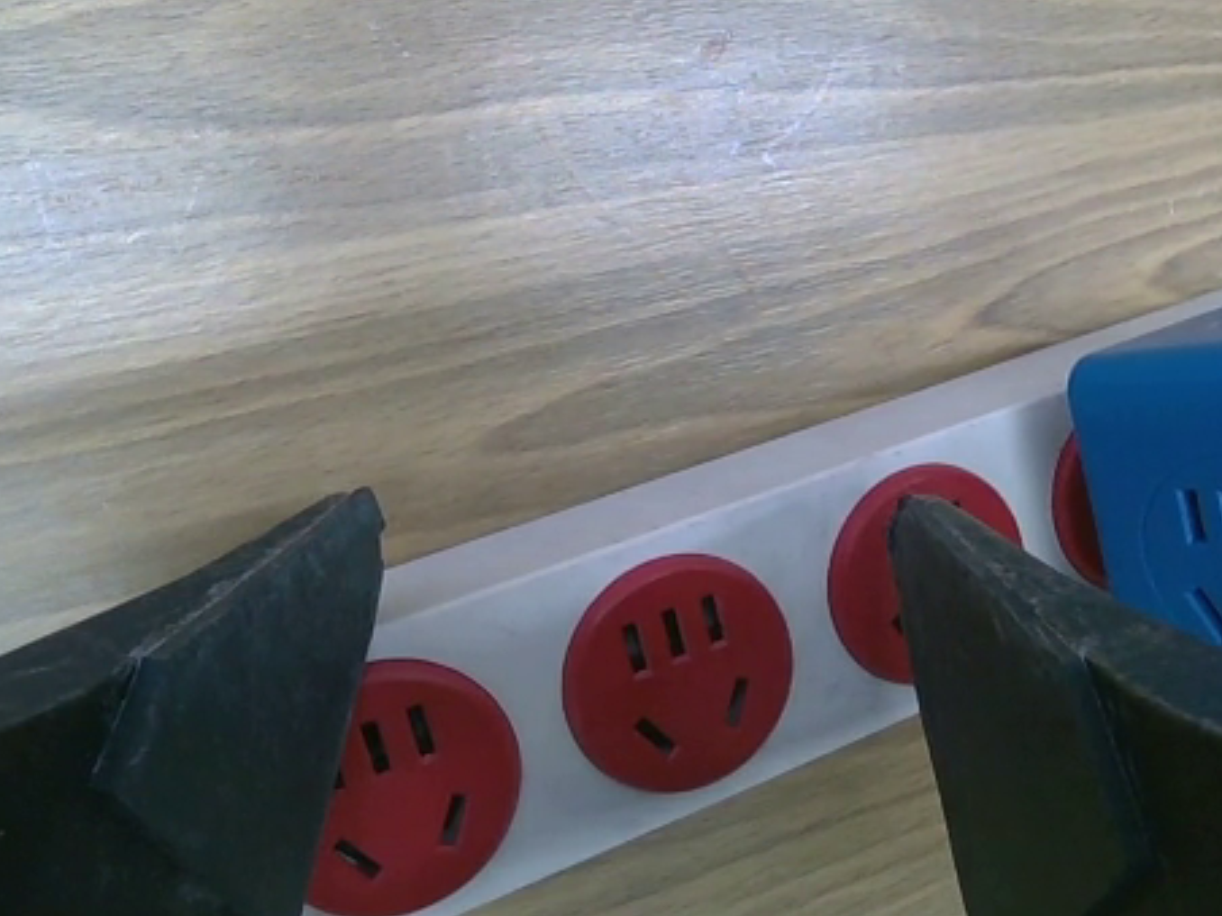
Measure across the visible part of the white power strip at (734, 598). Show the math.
Real size ≈ 5.1 cm
Endpoints: (679, 473), (805, 760)
Size in pixels = √((805 − 679)² + (760 − 473)²) = 313 px
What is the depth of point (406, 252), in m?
0.169
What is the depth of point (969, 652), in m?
0.114
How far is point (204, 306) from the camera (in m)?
0.159
